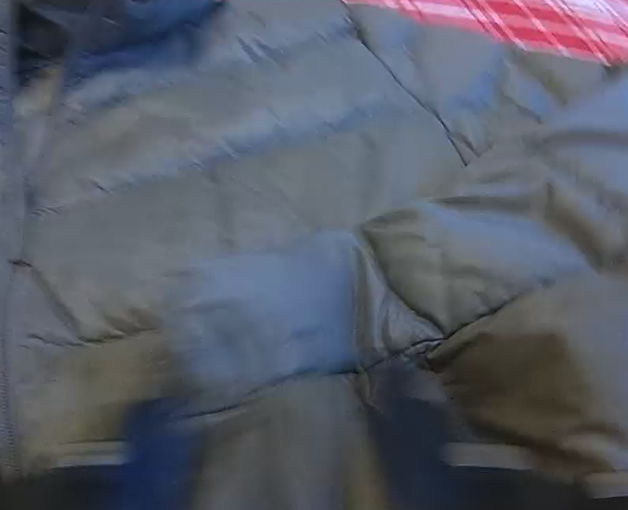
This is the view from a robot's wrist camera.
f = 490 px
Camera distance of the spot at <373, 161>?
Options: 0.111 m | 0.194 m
0.194 m
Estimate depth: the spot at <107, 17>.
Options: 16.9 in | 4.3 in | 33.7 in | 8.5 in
8.5 in
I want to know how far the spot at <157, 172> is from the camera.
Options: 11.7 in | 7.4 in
7.4 in
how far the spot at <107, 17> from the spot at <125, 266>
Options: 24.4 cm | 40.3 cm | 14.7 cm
14.7 cm
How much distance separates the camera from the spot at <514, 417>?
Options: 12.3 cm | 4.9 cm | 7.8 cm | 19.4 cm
12.3 cm
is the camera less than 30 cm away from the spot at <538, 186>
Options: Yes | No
Yes
